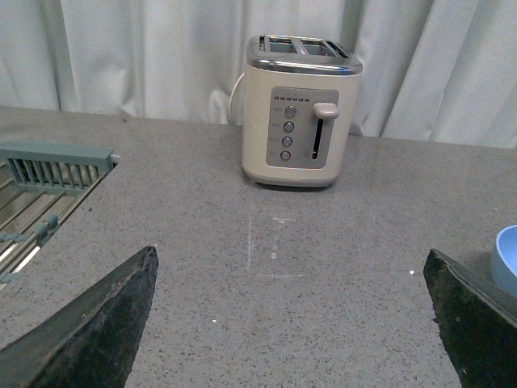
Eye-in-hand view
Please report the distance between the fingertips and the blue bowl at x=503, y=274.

12.6 in

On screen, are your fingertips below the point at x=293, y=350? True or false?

false

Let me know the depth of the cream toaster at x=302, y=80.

15.7 in

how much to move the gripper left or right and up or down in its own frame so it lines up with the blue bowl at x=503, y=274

right 9.1 in; down 6.1 in

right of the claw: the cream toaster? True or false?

true

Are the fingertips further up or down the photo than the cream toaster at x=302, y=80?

down

